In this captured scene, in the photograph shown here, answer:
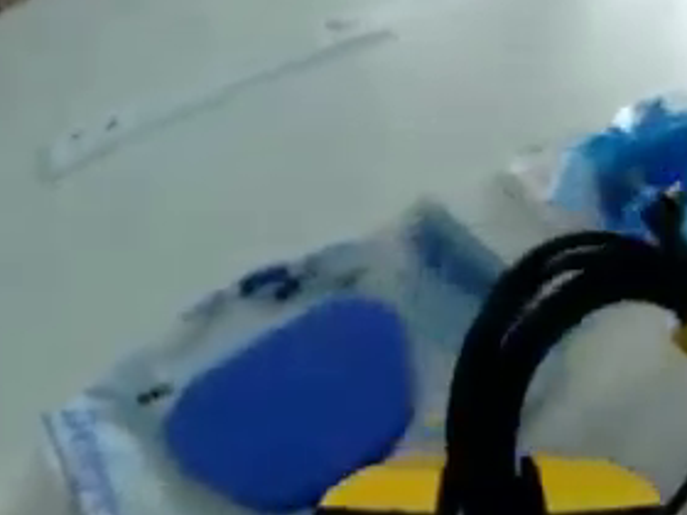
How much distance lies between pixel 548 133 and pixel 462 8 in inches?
7.50

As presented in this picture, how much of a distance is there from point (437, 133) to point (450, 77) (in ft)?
0.22

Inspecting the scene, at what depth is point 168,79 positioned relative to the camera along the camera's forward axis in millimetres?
395

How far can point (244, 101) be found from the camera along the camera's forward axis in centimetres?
35.6

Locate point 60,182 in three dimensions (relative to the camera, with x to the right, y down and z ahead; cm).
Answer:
(-20.8, -4.9, 33.3)

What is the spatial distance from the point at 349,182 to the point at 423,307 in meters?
0.10

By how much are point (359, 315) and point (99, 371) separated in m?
0.13

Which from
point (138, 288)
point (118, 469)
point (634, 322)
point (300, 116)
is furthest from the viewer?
point (300, 116)

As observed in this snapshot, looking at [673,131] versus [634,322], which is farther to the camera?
[673,131]

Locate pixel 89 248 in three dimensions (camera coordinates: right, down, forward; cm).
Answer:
(-15.4, -0.4, 28.5)

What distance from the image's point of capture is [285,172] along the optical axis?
299mm

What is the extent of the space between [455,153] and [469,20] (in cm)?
18.1

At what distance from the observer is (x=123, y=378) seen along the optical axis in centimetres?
21.3

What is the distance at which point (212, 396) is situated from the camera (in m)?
0.20

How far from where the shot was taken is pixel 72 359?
239 millimetres

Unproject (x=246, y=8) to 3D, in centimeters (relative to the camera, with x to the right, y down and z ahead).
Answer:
(-10.7, -23.7, 46.6)

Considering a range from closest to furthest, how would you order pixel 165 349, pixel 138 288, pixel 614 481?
pixel 614 481 < pixel 165 349 < pixel 138 288

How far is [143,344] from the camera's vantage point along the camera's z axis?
239mm

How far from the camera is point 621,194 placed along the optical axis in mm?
231

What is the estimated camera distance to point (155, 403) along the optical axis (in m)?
0.21

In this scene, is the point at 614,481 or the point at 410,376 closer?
the point at 614,481

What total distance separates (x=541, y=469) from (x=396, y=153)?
23.0 centimetres

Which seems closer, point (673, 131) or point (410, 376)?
point (410, 376)
